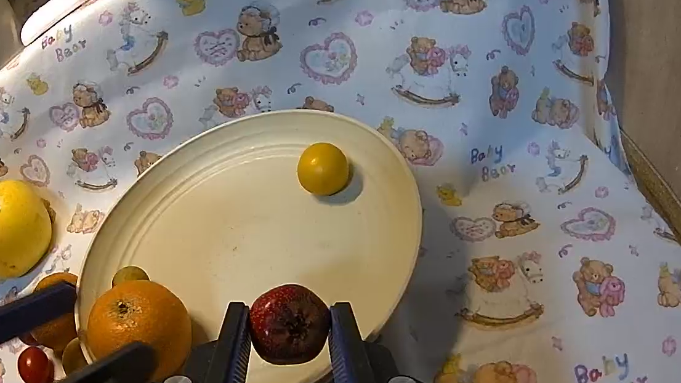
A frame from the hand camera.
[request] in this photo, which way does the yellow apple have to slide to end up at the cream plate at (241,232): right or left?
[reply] Right.
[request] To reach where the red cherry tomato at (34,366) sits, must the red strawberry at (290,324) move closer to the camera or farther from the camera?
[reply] Farther.
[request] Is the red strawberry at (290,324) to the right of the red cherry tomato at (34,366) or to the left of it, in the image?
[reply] Right.
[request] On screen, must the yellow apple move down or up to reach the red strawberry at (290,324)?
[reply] Down.
